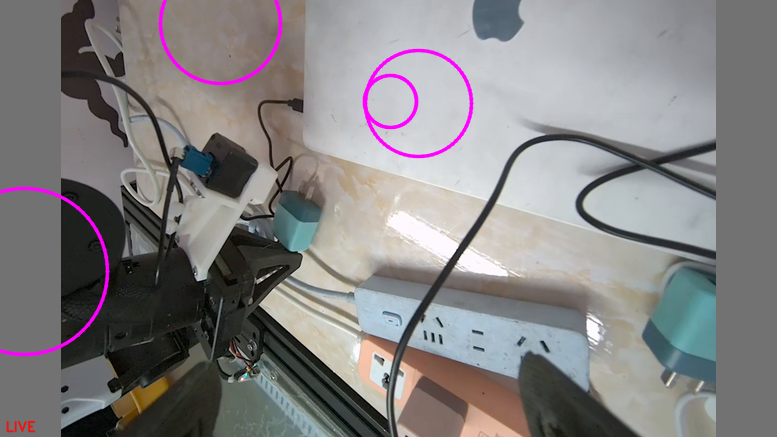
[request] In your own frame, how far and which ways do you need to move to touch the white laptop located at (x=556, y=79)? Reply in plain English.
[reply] 10.4 cm to the right, 6.9 cm up and 12.2 cm forward in the gripper frame.
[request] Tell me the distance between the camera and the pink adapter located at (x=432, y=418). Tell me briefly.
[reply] It's roughly 22.5 cm from the lens.
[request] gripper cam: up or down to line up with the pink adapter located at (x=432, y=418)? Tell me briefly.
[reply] Move the hand down.
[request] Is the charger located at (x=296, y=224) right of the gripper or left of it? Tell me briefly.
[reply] Left, as far as I can tell.
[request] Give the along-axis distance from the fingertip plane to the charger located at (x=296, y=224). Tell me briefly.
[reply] Still 19.0 cm.
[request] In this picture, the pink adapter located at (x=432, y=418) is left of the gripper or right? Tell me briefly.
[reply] Right, I think.
